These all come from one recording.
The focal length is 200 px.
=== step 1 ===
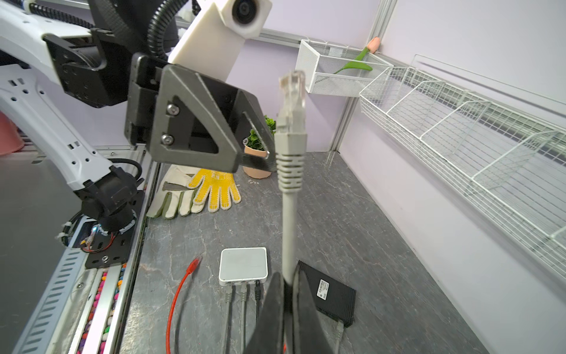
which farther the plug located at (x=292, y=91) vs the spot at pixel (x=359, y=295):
the spot at pixel (x=359, y=295)
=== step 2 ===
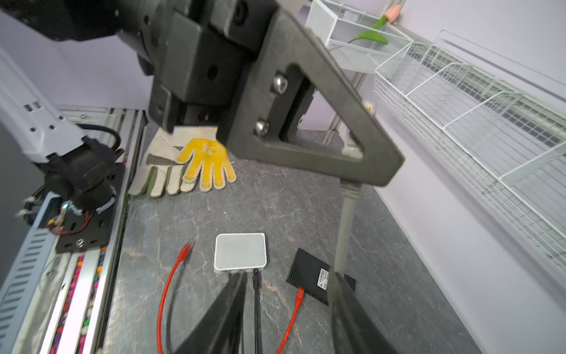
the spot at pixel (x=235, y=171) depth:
573 millimeters
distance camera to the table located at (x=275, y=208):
531 millimeters
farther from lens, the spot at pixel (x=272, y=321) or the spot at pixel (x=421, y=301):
the spot at pixel (x=421, y=301)
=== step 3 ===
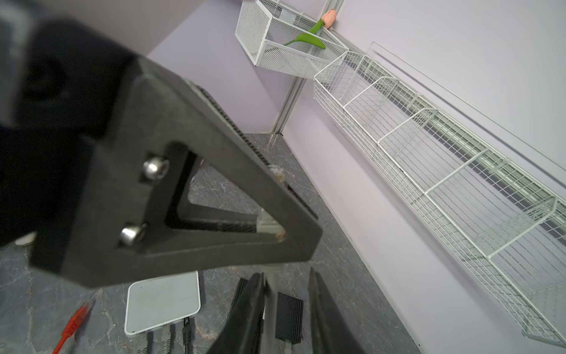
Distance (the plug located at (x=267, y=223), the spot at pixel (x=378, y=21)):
630 millimeters
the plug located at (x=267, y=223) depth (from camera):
80 millimeters
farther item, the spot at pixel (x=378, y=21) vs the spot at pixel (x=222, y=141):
the spot at pixel (x=378, y=21)
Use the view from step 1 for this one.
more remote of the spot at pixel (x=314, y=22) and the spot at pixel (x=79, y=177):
the spot at pixel (x=314, y=22)
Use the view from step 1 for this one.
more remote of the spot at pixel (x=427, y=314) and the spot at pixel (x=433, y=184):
the spot at pixel (x=433, y=184)
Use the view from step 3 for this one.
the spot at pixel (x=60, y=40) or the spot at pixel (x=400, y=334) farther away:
the spot at pixel (x=400, y=334)
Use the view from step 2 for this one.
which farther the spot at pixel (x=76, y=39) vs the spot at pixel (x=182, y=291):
the spot at pixel (x=182, y=291)
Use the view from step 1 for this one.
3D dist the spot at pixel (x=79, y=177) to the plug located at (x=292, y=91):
471 millimeters
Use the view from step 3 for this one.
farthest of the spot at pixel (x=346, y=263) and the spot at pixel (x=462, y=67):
the spot at pixel (x=346, y=263)
